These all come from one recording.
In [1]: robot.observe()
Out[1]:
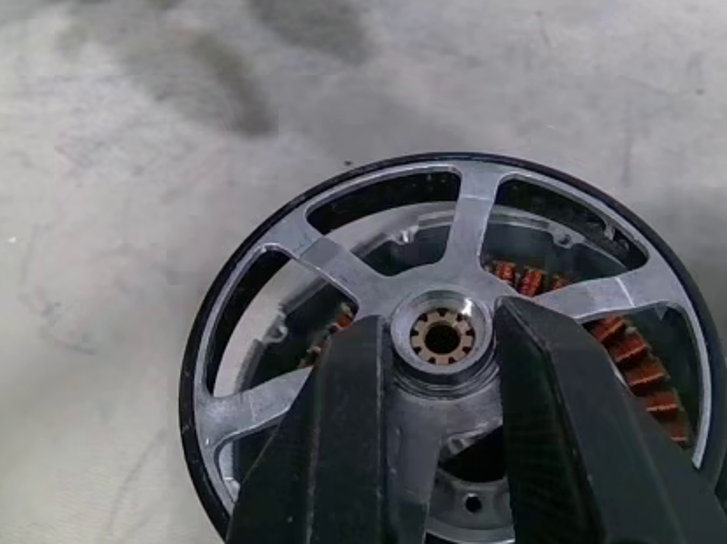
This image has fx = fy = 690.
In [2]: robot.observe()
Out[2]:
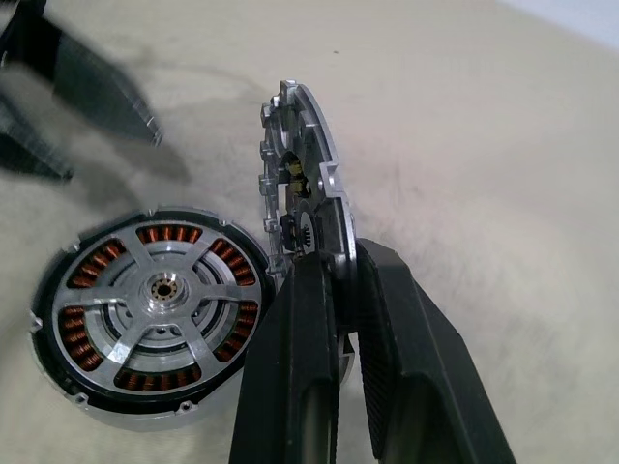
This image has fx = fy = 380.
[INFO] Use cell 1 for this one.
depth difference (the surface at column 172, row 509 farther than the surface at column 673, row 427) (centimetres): 5.0
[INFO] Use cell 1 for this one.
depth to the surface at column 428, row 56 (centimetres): 23.5
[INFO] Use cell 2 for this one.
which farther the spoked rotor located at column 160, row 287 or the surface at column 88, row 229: surface at column 88, row 229
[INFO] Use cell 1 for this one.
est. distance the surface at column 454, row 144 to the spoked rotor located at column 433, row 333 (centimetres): 11.7
